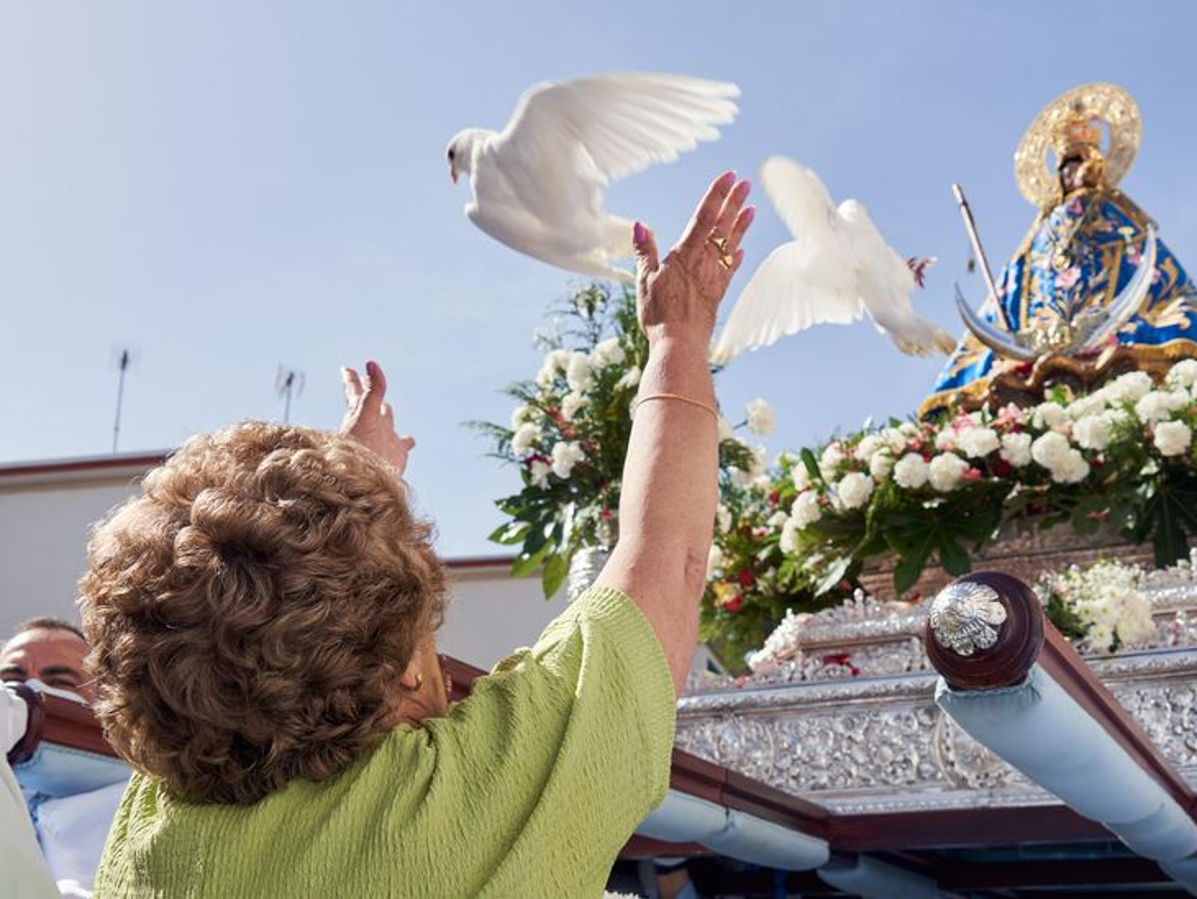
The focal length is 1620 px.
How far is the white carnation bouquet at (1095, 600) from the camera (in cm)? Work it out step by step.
Opposite edges: (1041, 601), (1151, 602)
True size ~ 20.6 cm
Size in pixels = sqrt((1151 - 1041)**2 + (602 - 601)**2) = 110 px
Distance from the camera = focal length * true size / size in pixels = 1620 * 20.6 / 110 = 303.4 cm
